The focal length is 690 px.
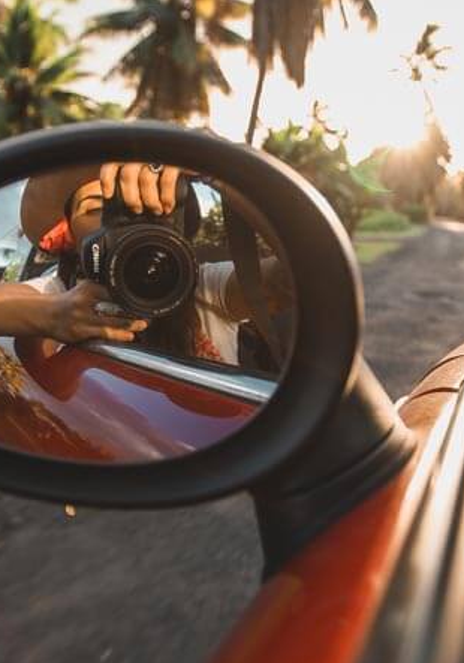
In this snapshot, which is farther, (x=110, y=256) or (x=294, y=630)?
(x=110, y=256)

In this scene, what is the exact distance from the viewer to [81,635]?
8.52ft

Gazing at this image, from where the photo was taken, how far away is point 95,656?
2464 millimetres

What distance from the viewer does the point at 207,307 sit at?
1.25 meters

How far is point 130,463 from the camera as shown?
1165 millimetres

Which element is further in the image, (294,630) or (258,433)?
(258,433)

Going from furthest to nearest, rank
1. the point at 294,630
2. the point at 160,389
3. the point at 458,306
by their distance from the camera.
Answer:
the point at 458,306
the point at 160,389
the point at 294,630

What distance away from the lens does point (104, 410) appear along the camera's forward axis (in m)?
1.62

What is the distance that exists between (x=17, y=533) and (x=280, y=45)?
76.8 ft

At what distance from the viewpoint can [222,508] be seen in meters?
3.83

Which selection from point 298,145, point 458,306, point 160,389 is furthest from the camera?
point 298,145

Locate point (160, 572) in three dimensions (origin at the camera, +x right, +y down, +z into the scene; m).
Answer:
(-0.33, 1.09, 3.09)

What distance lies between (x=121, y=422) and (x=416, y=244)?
99.8 ft

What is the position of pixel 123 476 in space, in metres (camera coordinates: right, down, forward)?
(-0.18, 0.24, 1.14)

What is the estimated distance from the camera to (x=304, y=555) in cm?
91

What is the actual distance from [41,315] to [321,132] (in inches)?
648

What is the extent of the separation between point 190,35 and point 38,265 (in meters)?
30.0

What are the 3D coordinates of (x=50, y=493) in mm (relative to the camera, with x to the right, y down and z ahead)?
(-302, 268, 1118)

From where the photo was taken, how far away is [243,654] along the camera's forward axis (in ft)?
2.26

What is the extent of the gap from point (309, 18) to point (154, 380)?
2486 centimetres

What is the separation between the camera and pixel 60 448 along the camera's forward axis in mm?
1588

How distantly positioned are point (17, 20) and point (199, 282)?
3052 cm

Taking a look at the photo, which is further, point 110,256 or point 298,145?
point 298,145
